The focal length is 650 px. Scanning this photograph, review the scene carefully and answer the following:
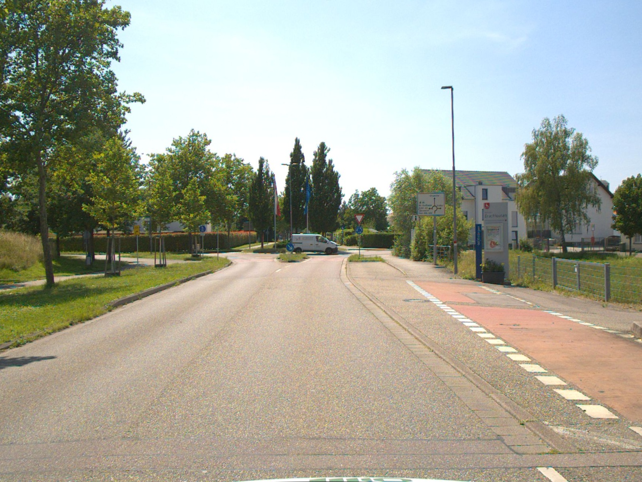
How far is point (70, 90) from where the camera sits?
81.0ft

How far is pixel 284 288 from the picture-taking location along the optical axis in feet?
68.0

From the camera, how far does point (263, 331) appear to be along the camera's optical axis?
36.1 feet

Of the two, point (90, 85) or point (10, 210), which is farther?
point (10, 210)

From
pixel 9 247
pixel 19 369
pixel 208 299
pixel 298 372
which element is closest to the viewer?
pixel 298 372

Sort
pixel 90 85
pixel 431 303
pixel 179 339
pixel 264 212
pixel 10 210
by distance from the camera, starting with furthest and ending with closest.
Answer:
1. pixel 264 212
2. pixel 10 210
3. pixel 90 85
4. pixel 431 303
5. pixel 179 339

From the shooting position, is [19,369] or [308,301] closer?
[19,369]

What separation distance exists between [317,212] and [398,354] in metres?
63.5

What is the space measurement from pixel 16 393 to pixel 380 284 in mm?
17073

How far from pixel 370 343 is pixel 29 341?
576cm

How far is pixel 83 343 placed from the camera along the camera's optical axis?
10345 mm

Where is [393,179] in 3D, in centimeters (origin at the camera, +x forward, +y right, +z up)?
(5128, 576, 465)

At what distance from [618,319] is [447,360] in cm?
722

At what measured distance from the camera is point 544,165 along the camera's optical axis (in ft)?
217

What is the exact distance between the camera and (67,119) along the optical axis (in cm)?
2531

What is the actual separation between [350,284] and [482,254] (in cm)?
733

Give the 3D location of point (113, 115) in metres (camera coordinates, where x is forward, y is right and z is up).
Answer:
(25.89, -8.28, 4.76)

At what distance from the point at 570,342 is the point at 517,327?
186 centimetres

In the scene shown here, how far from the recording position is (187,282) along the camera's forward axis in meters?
25.4

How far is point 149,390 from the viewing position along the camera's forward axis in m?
6.64

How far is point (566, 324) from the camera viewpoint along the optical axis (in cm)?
1210

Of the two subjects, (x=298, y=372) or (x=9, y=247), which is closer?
(x=298, y=372)

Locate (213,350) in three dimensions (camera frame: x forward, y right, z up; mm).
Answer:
(9006, -1495, -1453)
